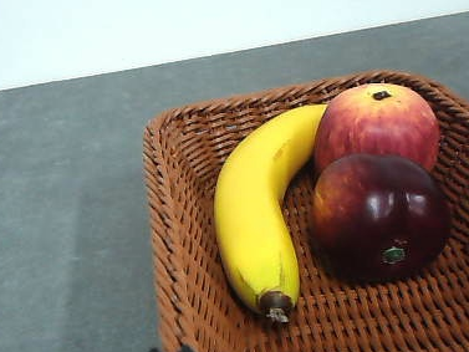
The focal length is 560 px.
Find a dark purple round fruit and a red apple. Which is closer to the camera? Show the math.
Dark purple round fruit: at (381, 209), depth: about 26.8 cm
Red apple: at (381, 118), depth: about 31.2 cm
Depths: 26.8 < 31.2
Answer: dark purple round fruit
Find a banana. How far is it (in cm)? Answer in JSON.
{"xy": [254, 240], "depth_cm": 27.4}
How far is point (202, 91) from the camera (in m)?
0.60
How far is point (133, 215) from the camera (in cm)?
40.5
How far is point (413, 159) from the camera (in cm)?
31.0
